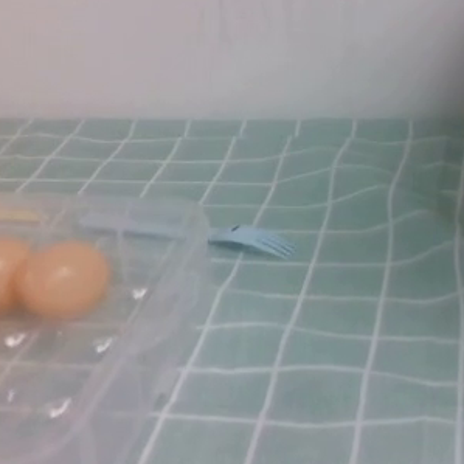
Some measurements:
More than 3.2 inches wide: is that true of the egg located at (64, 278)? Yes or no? No.
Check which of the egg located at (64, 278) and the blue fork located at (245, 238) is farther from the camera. The blue fork.
